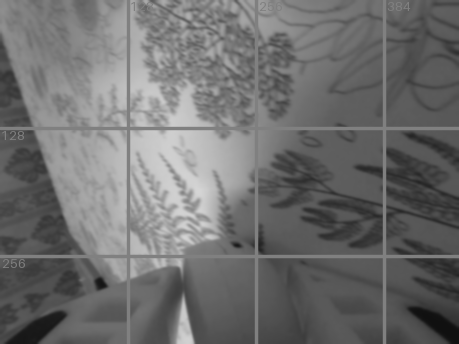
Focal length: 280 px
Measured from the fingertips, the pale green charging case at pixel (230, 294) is 1.4cm away.
